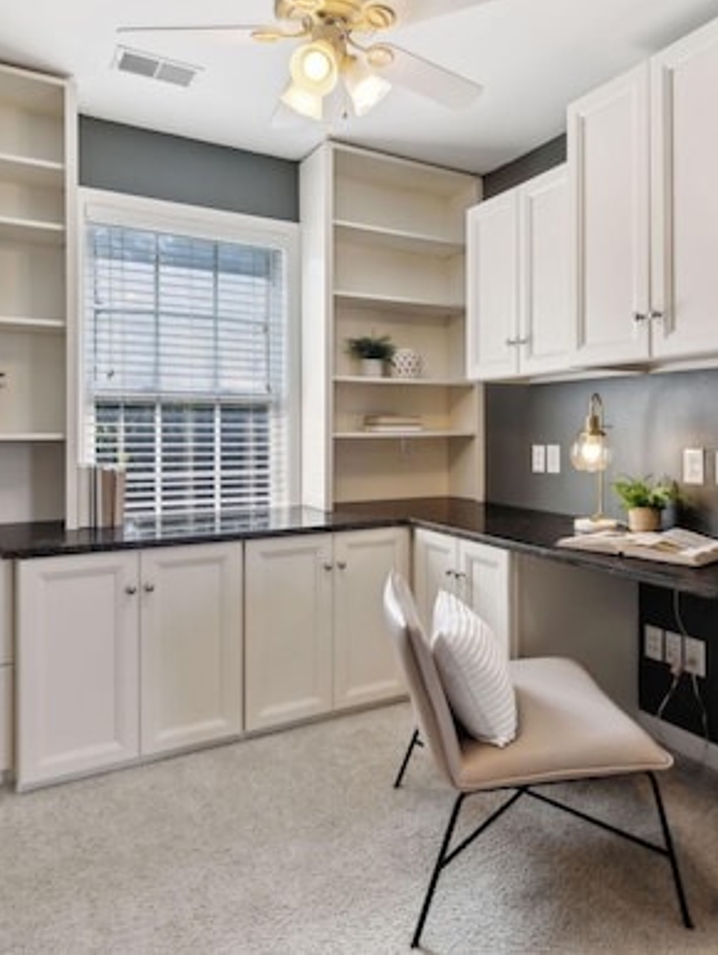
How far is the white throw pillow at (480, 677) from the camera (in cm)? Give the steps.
Opposite edges: (452, 593), (496, 747)
Real span ≈ 38.7 cm
Span in pixels = √((496 − 452)² + (747 − 593)²) = 160 px
Focal length ≈ 730 px
Distance = focal length × real span / span in pixels = 730 × 38.7 / 160 = 176.6 cm
